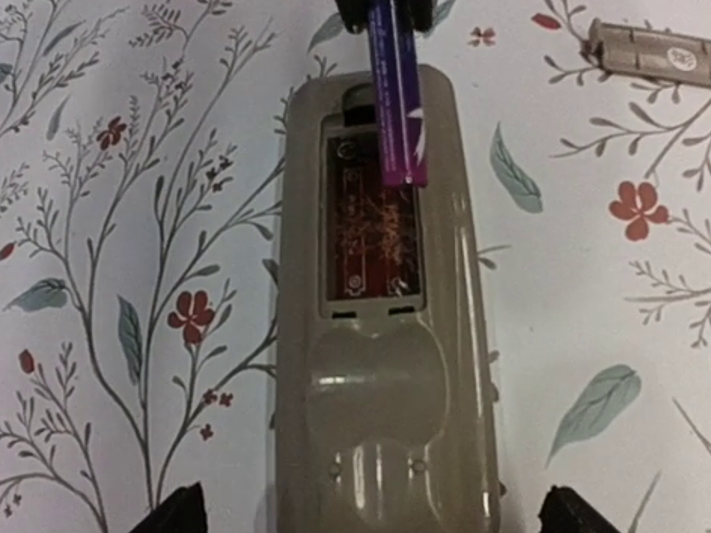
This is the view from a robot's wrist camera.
Q: The surface at x=683, y=256 closer than the surface at x=437, y=532?
1. No
2. Yes
A: 1. No
Q: Please tell me whether the surface at x=482, y=175 or the surface at x=402, y=438 is farther from the camera.
1. the surface at x=402, y=438
2. the surface at x=482, y=175
A: 2. the surface at x=482, y=175
Q: From this vantage point, how far off is the surface at x=291, y=301?
1. 4.7 inches
2. 2.7 inches
3. 8.2 inches
A: 1. 4.7 inches
Q: What's the camera's distance to the surface at x=360, y=505?
1. 3.8 inches
2. 1.8 inches
A: 1. 3.8 inches
